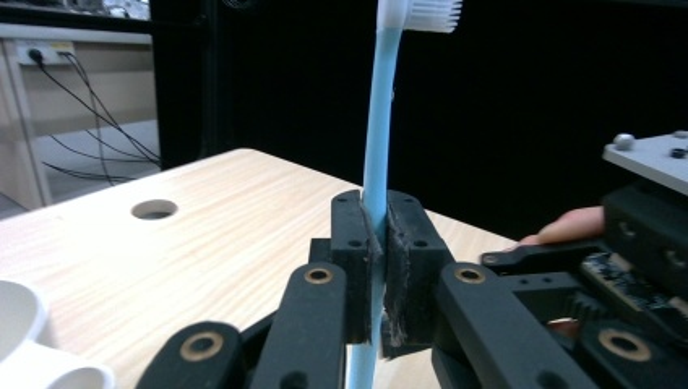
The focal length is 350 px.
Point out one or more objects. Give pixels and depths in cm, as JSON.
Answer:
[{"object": "blue toothbrush", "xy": [377, 162], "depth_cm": 9.4}]

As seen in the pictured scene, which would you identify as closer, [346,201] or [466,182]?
[346,201]

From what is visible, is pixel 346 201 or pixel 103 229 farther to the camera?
pixel 103 229

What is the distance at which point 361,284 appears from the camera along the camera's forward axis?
8.0cm

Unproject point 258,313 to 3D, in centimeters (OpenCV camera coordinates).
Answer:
(-7.2, 10.0, 29.6)

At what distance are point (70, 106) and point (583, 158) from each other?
174.2 centimetres

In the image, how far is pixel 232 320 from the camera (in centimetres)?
28.5

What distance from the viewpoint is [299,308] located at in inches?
2.40

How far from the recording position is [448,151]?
107.4 centimetres

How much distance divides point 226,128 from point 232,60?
0.848 ft

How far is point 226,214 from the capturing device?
42.8 cm

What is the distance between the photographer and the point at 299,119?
4.129 ft

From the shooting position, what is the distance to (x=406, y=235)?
84mm

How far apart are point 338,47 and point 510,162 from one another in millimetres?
626

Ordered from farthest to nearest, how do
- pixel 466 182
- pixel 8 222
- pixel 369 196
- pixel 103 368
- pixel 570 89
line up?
pixel 466 182 > pixel 570 89 > pixel 8 222 > pixel 103 368 > pixel 369 196

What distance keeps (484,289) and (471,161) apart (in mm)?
1055

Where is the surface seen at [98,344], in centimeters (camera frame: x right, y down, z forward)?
(-17.5, 10.7, 24.9)

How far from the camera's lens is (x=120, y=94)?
1461 mm
